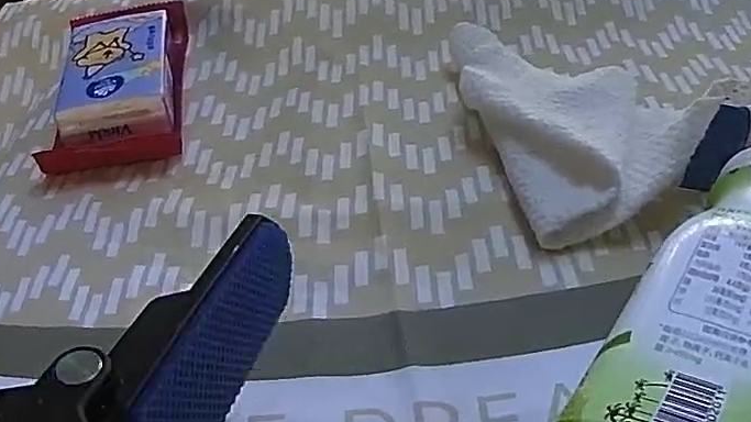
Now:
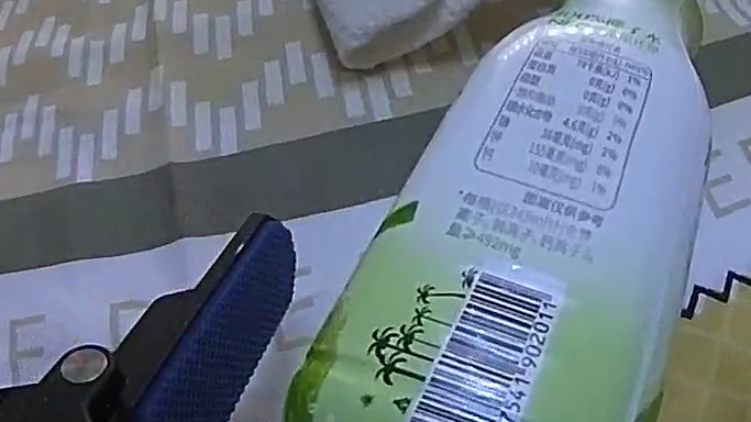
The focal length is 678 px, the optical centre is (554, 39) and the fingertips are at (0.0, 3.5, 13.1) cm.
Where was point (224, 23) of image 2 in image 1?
[436, 206]
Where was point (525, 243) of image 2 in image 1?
[704, 356]
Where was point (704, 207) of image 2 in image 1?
out of view
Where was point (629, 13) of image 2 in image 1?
out of view
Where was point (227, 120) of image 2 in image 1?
[444, 281]
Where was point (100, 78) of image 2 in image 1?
[329, 239]
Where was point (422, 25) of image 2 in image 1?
[604, 217]
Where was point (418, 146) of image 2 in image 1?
[622, 299]
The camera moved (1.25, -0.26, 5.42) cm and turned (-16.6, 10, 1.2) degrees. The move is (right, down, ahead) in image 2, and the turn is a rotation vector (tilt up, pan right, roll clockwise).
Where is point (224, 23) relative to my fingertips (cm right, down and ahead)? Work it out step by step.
In image 1: (436, 206)
Lens distortion: too large to triangulate
Depth by eye ~ 18.3 cm
Right of the camera ~ -9.7 cm
Down from the camera ~ -0.5 cm
Offset = (right, down, depth) - fingertips = (-9.7, -0.5, 18.3) - (0.0, 3.5, 13.1) = (-9.7, -4.0, 5.2) cm
Would the fingertips close on that exact spot? no
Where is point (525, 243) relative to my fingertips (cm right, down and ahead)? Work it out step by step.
In image 1: (704, 356)
Lens distortion: too large to triangulate
Depth by eye ~ 9.1 cm
Right of the camera = (x - centre x) * depth / focal length = (525 - 554) * 9.1 / 678 = -0.4 cm
Down from the camera = (y - centre y) * depth / focal length = (243 - 39) * 9.1 / 678 = 2.7 cm
Offset = (right, down, depth) - fingertips = (-0.4, 2.7, 9.1) - (0.0, 3.5, 13.1) = (-0.4, -0.8, -4.0) cm
Would the fingertips close on that exact spot? maybe
